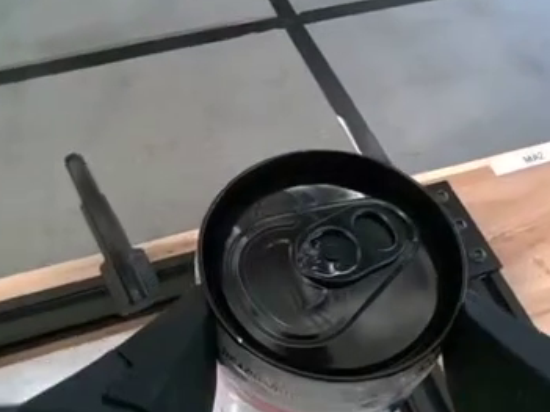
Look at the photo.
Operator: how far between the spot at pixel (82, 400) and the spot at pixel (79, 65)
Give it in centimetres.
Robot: about 168.0 centimetres
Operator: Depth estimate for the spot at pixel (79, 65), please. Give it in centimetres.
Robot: about 157.3 centimetres
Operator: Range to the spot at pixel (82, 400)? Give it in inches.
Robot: about 2.4 inches
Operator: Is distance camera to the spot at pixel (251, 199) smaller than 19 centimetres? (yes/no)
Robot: yes
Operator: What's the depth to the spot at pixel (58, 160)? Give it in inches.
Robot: about 53.5 inches
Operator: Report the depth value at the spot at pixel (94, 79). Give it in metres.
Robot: about 1.537 metres
